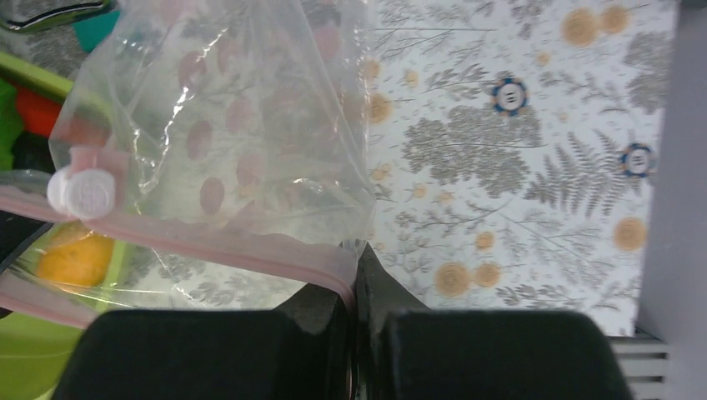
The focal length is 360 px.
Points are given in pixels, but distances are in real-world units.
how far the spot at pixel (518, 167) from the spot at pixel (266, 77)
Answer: about 284 mm
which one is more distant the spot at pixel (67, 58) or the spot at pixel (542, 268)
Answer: the spot at pixel (542, 268)
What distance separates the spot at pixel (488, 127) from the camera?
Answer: about 385 mm
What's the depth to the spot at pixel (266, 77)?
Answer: about 359 mm
